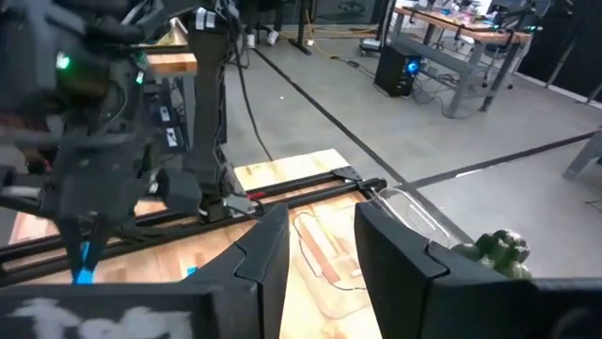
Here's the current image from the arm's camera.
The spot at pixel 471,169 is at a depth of 245.5cm.
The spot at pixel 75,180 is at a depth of 24.0cm.
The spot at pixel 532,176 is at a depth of 245.3cm.
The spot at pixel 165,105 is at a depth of 215.8cm.
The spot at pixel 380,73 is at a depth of 362.9cm.
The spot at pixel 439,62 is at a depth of 324.6cm.
